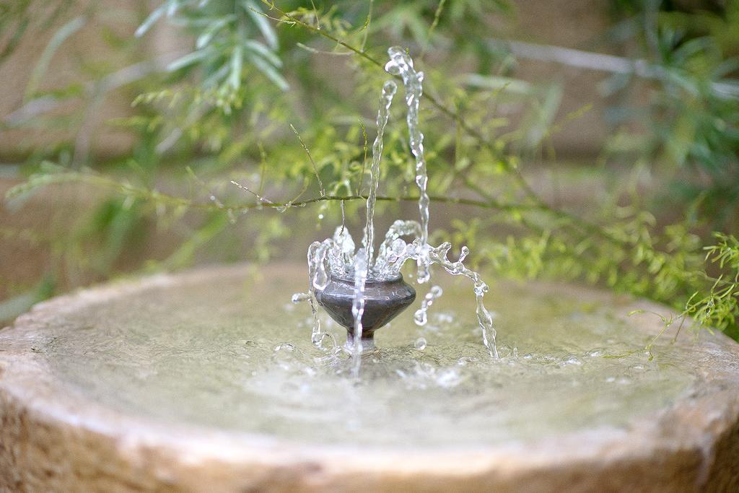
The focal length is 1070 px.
farther item, the surface at (x=668, y=271) vs the dark metal fountain nozzle: surface at (x=668, y=271)
distance camera to the surface at (x=1, y=96) (cm): 102.7
camera range to the surface at (x=9, y=395) (cm): 64.0
depth to the surface at (x=364, y=281) (cm): 72.5
